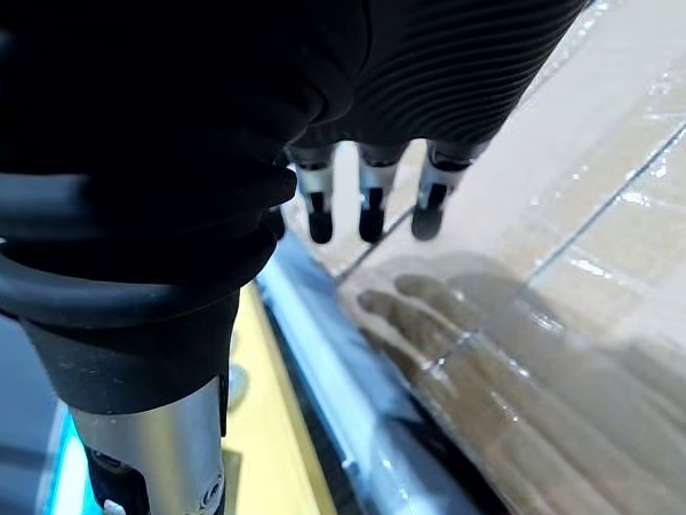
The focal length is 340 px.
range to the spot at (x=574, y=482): 12.9 cm
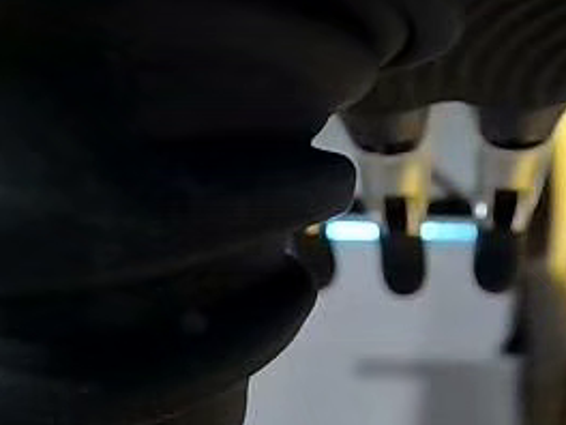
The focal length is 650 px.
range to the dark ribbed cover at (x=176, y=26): 5.8 cm
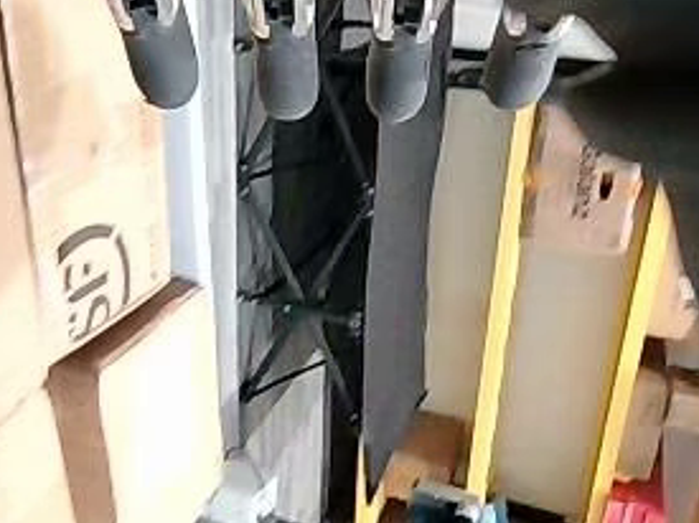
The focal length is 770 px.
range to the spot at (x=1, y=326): 41.2 cm
